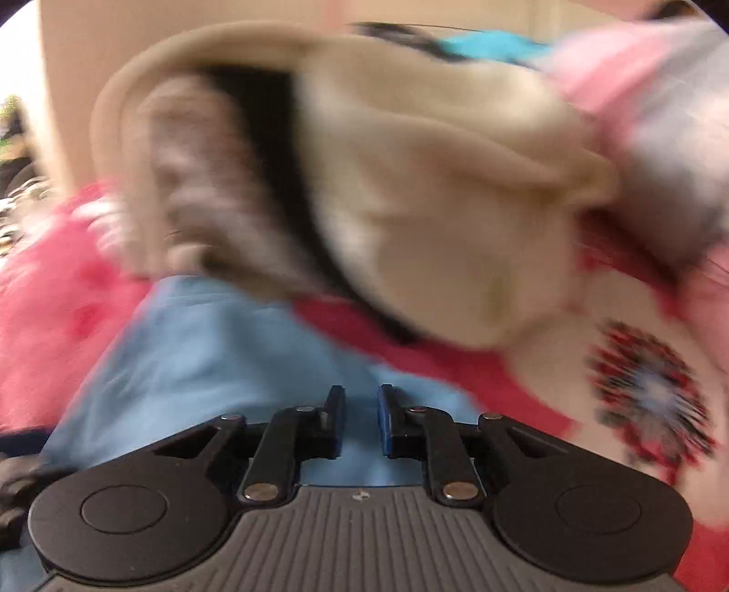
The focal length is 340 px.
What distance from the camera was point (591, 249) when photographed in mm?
254

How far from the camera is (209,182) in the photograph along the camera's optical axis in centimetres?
15.6

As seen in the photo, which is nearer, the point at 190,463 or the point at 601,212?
the point at 190,463

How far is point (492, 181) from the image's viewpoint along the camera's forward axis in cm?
15.8

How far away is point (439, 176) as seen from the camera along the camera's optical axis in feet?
0.491

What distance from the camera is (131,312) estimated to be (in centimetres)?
22.5

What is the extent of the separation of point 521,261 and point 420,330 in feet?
0.229

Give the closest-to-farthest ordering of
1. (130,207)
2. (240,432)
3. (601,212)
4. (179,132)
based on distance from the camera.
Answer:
1. (240,432)
2. (179,132)
3. (130,207)
4. (601,212)

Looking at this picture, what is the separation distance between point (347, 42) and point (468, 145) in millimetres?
135

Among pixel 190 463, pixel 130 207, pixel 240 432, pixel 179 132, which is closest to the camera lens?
pixel 190 463

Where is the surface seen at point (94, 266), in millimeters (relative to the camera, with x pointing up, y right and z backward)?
(48, -278, -269)

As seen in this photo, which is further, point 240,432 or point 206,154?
point 206,154

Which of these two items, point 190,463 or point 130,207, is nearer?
point 190,463

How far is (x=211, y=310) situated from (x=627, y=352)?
270 mm

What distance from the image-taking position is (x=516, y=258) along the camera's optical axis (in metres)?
0.166

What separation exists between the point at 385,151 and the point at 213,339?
5.33 inches

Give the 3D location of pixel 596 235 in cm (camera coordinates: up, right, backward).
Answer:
(7.6, 22.9, -27.1)

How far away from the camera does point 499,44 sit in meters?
0.437

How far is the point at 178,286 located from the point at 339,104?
0.154 m

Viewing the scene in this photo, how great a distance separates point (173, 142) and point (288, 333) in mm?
127

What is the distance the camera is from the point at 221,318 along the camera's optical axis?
19.0 cm

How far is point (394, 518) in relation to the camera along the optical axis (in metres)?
0.050

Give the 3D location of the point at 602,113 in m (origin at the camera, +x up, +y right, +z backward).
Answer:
(0.189, 0.227, -0.220)
